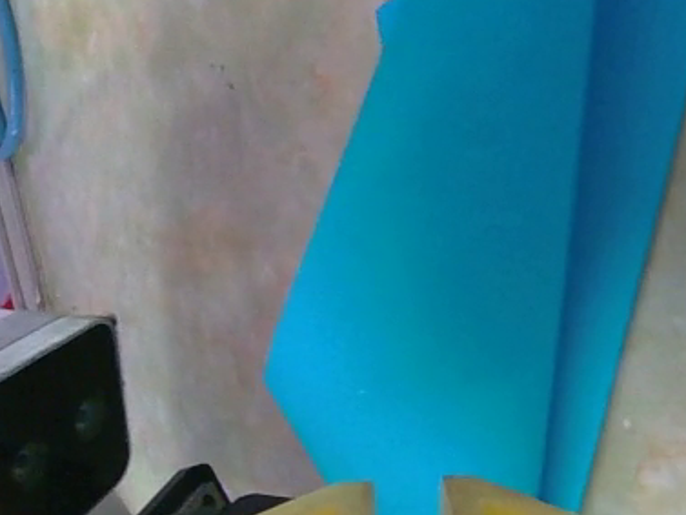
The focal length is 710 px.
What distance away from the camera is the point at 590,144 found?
4.60 inches

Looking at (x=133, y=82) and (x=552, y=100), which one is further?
(x=133, y=82)

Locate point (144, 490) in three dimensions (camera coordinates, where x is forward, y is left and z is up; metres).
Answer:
(0.415, 0.112, -0.132)

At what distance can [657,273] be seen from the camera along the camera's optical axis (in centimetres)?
11.4

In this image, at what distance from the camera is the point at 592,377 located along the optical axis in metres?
0.128

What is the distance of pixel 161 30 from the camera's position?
0.847ft

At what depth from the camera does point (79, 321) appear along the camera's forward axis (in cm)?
16.6

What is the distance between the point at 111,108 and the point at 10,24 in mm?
164

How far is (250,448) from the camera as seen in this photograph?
274mm

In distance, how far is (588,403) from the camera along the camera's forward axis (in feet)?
0.426

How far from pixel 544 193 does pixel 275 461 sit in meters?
0.176

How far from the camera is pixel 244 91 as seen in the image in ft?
0.712

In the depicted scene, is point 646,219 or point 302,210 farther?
point 302,210

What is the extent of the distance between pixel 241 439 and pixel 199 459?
0.184ft

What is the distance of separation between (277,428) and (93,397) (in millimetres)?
94

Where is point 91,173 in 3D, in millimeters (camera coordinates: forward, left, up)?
(367, 127, 43)

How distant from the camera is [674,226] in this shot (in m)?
0.110

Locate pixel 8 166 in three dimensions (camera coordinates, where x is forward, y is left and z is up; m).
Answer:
(0.517, 0.237, 0.065)

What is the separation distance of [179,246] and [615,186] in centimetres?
20.6

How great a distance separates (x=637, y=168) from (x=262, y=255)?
0.140 meters

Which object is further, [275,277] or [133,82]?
[133,82]

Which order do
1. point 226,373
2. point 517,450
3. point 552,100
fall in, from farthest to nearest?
point 226,373
point 517,450
point 552,100

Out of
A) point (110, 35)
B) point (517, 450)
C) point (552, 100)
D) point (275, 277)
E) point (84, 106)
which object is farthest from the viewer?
point (84, 106)
